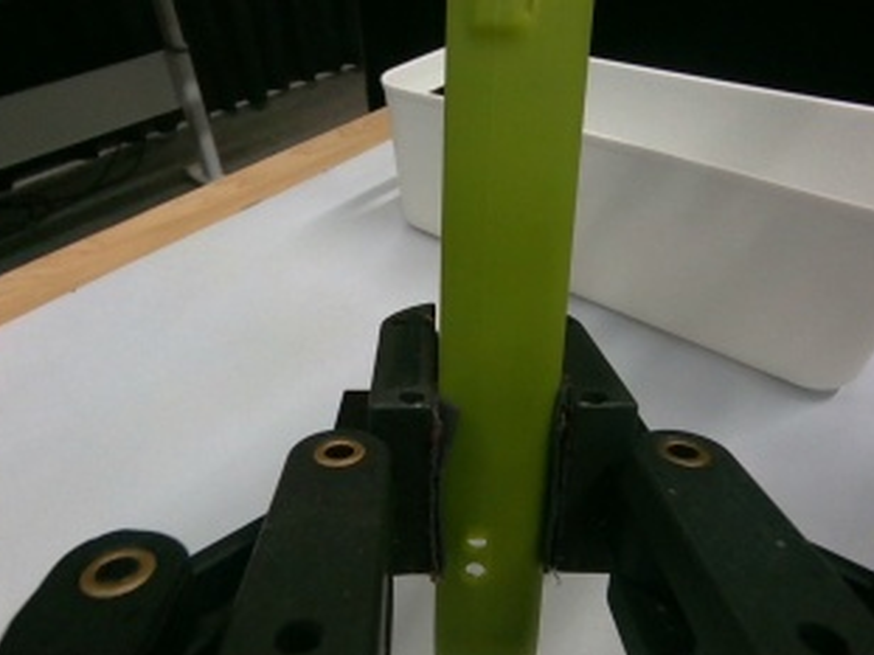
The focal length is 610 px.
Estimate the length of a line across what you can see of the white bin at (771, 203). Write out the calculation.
True size ≈ 13.4 cm
Edge pixels: (751, 363), (797, 97)
Apparent size = sqrt((797 - 751)^2 + (363 - 97)^2) = 270 px
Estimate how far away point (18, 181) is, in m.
1.90
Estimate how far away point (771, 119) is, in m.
0.30
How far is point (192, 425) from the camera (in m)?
0.28
